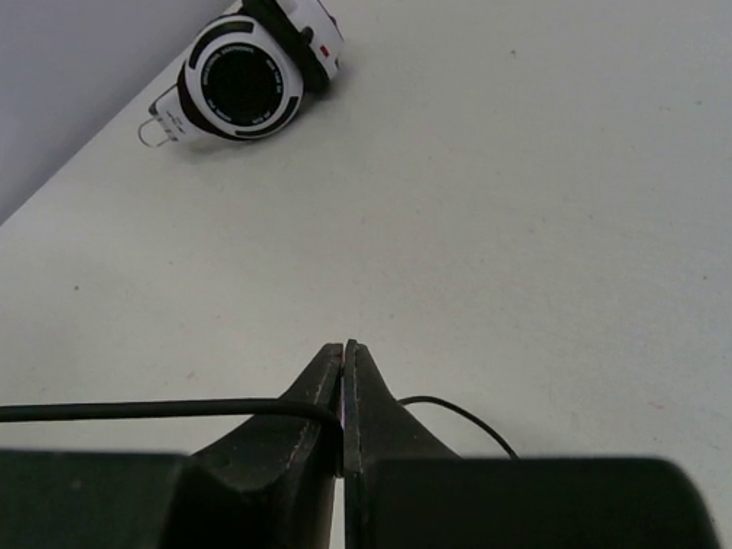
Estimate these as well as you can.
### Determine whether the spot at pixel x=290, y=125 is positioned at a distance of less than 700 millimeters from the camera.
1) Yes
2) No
1

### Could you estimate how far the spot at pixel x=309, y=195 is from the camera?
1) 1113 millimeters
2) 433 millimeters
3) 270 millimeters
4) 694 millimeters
2

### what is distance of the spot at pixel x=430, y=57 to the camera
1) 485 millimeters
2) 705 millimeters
1

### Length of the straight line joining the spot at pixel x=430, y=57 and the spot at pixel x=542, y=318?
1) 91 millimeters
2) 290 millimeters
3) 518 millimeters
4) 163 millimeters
2

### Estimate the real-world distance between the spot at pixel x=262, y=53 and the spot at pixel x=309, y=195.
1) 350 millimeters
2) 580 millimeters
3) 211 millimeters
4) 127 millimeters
4

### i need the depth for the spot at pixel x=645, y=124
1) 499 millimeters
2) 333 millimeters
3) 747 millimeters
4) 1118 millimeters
2

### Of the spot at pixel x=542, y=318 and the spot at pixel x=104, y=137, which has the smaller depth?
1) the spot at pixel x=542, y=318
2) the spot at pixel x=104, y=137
1

